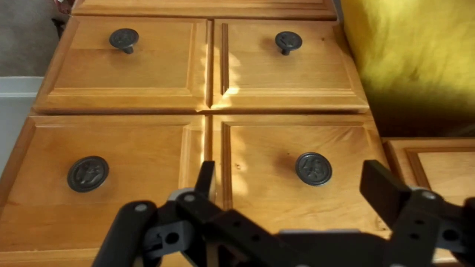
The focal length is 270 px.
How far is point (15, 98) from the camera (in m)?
0.967
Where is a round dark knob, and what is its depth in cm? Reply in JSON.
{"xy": [287, 38], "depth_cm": 30.9}
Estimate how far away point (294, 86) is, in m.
0.299
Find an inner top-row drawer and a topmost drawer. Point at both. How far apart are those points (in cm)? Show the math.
Inner top-row drawer: at (198, 65), depth ≈ 31.0 cm
Topmost drawer: at (279, 10), depth ≈ 36.9 cm
Gap across the image ≈ 13.5 cm
Depth gap = 36.9 - 31.0 = 5.9 cm
Total distance = √(gap across the image² + depth gap²) = √(13.5² + 5.9²) = 14.7 cm
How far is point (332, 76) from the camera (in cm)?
31.0
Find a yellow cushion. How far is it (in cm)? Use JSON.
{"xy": [411, 35], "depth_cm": 28.4}
